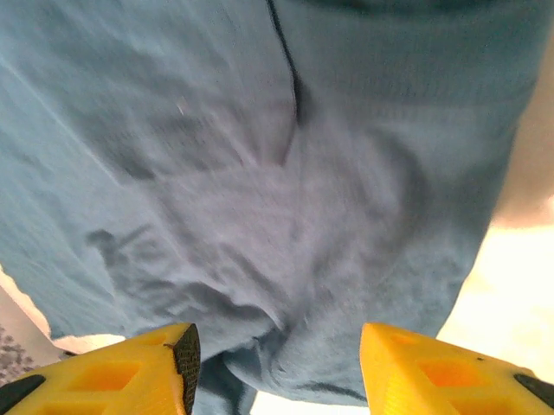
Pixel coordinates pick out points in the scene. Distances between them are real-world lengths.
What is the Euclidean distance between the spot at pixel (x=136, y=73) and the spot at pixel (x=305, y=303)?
Best guess: 13.0 cm.
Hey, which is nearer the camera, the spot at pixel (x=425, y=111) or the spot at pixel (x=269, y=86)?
The spot at pixel (x=425, y=111).
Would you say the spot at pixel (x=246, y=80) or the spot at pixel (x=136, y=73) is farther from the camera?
The spot at pixel (x=136, y=73) is the more distant one.
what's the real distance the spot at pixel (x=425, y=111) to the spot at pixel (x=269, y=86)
It's about 5.0 cm.
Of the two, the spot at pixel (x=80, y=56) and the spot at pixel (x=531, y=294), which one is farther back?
The spot at pixel (x=80, y=56) is further.
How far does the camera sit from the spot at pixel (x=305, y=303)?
Looks like 16.7 cm.
